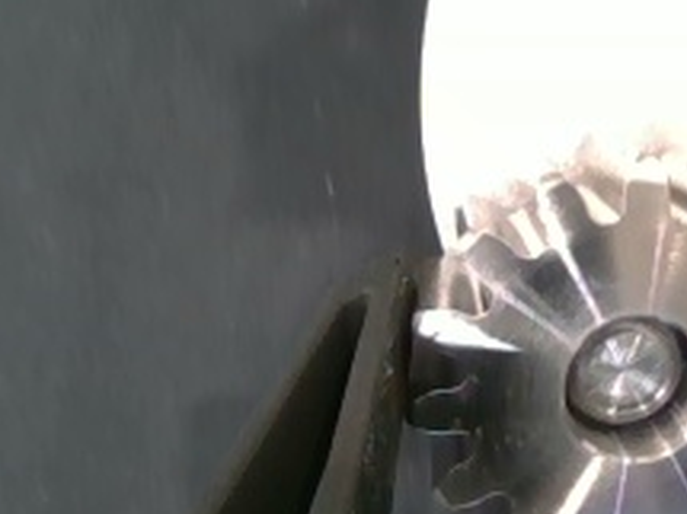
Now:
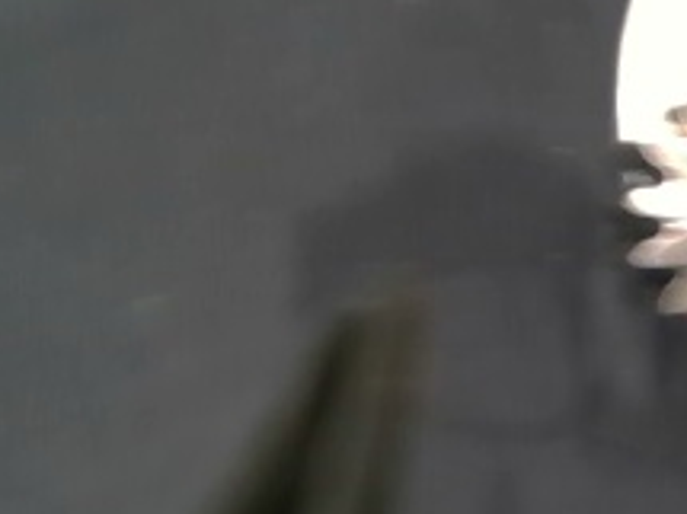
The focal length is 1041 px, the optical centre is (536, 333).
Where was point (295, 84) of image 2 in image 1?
out of view
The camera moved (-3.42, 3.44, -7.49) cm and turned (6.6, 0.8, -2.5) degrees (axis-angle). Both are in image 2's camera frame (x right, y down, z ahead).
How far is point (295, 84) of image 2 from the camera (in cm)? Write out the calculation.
Match in image 1: out of view, so can't triangulate
Estimated depth ≈ 21.0 cm
